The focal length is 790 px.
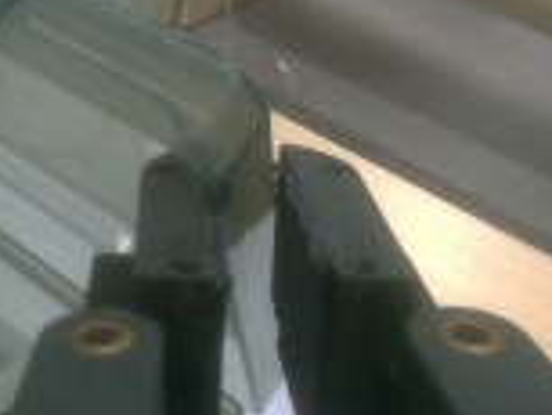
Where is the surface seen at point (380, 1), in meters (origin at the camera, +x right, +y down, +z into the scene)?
(0.298, -0.600, 2.309)

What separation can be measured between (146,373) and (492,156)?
1785 mm

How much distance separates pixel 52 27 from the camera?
0.364ft

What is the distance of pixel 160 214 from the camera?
0.296 feet

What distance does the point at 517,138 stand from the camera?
6.174 feet

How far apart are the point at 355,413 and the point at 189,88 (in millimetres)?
46

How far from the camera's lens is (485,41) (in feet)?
7.464

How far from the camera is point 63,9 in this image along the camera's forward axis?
0.364 feet

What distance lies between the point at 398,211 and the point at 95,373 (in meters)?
0.330

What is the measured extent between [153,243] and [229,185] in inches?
0.81

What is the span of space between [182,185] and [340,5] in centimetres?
219.1

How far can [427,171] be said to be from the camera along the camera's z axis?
65.38 inches

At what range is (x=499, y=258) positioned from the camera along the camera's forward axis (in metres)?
0.379

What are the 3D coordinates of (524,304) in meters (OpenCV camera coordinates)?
(0.105, 0.041, 0.358)

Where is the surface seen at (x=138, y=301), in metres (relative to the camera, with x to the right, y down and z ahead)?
(-0.014, 0.009, 0.079)

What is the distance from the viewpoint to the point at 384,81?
6.325 feet

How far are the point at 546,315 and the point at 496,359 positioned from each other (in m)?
0.305

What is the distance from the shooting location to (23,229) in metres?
0.219
